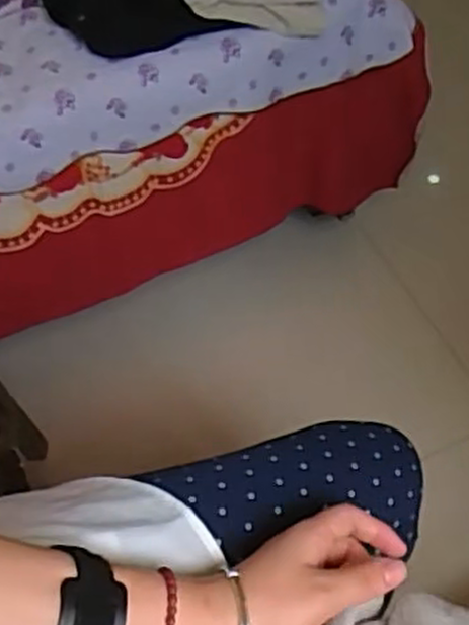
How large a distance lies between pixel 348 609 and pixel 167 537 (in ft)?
0.39

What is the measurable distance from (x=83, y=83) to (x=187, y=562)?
697mm

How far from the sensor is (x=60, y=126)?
0.98 metres

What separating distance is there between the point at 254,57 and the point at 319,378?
0.57 meters

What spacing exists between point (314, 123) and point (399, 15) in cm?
19.0

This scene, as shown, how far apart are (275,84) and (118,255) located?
1.141 ft

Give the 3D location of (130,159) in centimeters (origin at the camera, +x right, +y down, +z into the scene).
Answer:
(-14.3, -21.2, 105.7)

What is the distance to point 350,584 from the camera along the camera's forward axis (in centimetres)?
45.2

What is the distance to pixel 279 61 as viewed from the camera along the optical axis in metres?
1.04

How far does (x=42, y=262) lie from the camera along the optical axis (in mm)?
1124

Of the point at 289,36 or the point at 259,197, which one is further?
the point at 259,197

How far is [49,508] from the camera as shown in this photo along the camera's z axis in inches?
19.70

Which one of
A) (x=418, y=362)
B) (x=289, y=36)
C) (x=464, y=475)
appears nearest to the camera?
(x=289, y=36)

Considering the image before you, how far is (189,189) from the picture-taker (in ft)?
3.73

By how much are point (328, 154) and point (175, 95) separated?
0.29m

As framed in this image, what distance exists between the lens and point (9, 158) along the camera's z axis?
98.0cm

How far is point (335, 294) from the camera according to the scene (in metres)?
1.38

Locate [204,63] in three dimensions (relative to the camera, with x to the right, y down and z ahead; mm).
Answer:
(-40, -329, 1005)

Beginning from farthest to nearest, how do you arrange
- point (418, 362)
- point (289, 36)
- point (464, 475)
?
point (418, 362) > point (464, 475) > point (289, 36)

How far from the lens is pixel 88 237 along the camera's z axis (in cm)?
112.9

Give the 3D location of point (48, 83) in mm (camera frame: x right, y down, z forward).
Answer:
(-239, -295, 989)

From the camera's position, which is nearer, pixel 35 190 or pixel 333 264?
pixel 35 190
